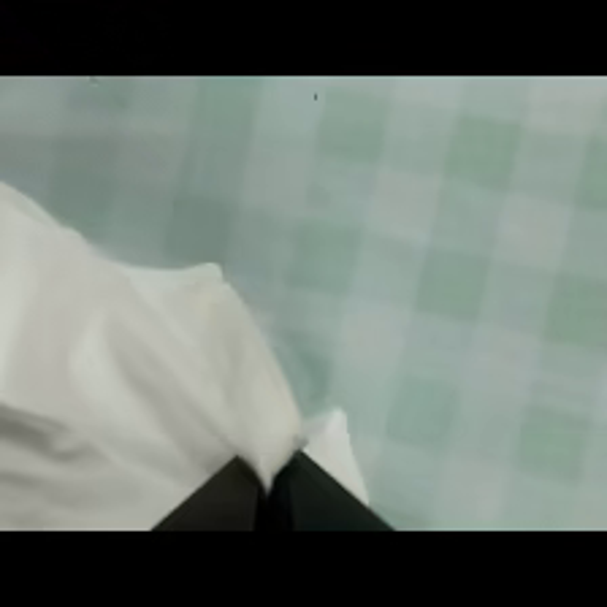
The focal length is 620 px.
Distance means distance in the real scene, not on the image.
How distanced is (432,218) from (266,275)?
0.342 feet

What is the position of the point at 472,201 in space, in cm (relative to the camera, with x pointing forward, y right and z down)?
(36.8, 12.4, -8.0)

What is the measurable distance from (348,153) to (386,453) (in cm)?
18.2

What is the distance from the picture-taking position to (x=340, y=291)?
375 millimetres

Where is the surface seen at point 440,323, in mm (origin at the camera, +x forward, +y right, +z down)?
(371, 105, -8)

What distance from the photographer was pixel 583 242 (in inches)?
14.37

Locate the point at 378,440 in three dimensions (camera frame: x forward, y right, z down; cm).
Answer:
(37.4, 6.9, 6.2)

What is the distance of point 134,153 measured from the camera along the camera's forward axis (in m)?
0.383

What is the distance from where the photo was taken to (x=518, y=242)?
0.367 meters

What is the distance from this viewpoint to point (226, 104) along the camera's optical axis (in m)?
0.377

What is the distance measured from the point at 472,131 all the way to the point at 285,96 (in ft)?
0.370

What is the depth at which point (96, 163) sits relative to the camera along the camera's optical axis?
385 millimetres

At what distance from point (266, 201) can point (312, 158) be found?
3.8 centimetres

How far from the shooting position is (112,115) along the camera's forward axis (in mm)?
384

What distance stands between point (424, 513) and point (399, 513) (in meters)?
0.015

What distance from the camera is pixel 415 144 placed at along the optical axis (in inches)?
14.54

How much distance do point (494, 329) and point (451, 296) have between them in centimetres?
3.2

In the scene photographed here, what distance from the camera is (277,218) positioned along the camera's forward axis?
14.86 inches
